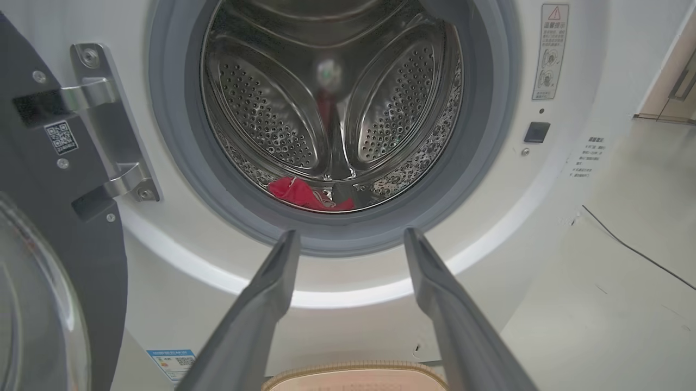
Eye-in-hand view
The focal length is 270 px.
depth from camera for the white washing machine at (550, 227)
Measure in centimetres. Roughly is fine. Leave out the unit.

30

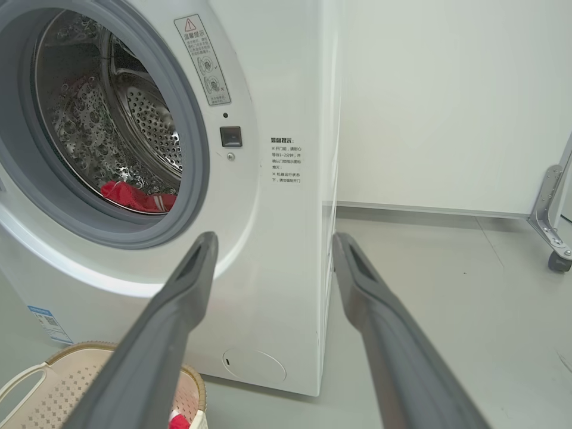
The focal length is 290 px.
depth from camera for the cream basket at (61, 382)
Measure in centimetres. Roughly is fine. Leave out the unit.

42

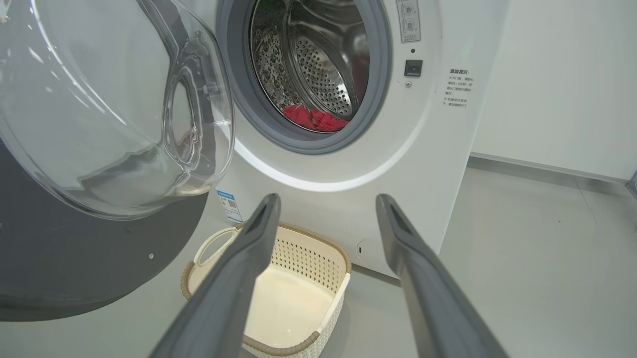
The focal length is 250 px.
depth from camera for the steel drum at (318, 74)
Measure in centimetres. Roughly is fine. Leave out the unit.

75

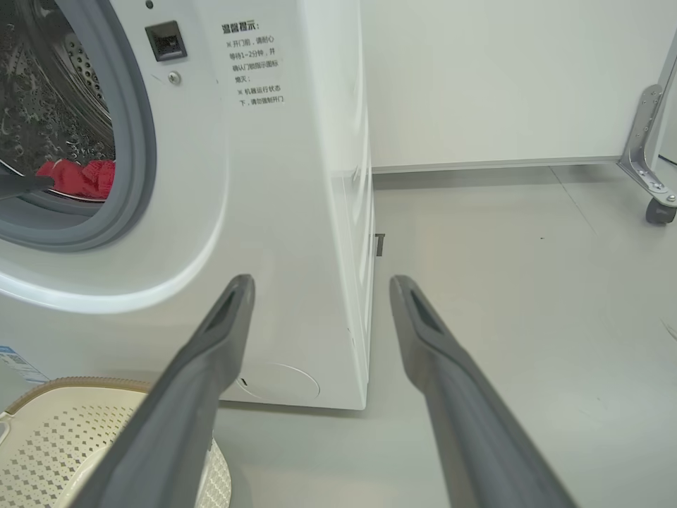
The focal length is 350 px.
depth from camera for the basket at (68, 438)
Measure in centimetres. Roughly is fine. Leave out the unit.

41

